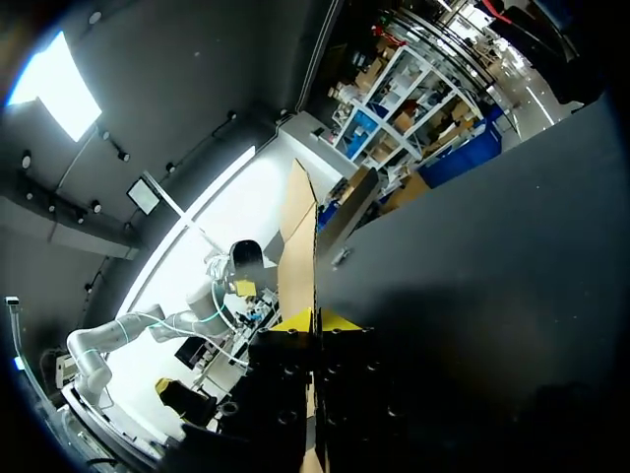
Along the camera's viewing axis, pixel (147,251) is 275 cm out.
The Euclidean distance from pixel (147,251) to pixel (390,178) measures 445 cm.
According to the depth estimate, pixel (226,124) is 327 cm from the camera.
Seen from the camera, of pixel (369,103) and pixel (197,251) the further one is pixel (197,251).
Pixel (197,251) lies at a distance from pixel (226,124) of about 241 cm.
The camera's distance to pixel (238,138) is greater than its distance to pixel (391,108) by 119 cm.
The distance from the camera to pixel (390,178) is 328 cm.
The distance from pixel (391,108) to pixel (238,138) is 271 cm.
